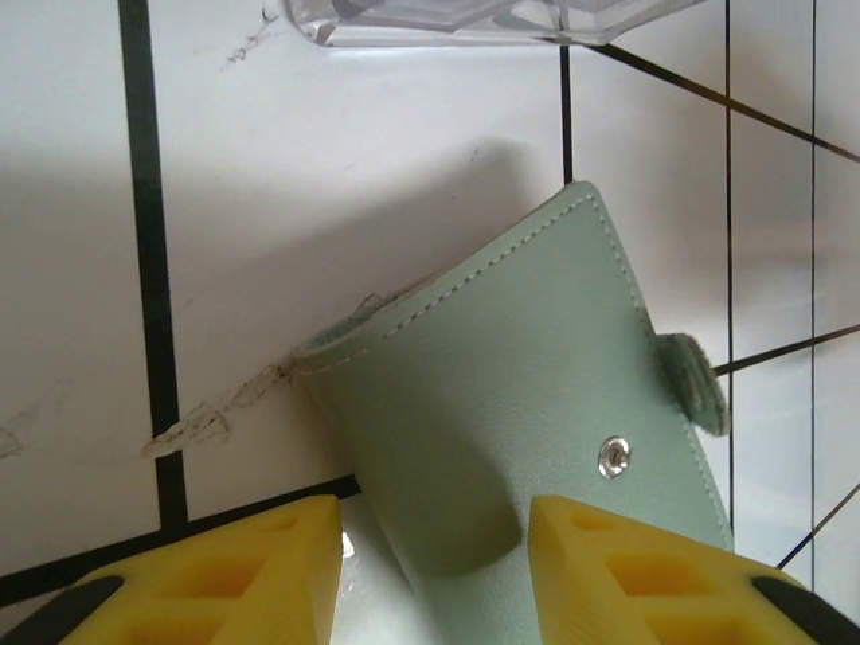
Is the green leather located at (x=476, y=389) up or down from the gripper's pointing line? Up
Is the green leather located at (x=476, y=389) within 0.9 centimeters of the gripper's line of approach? No
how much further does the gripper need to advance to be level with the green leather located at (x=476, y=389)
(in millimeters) 8 millimeters
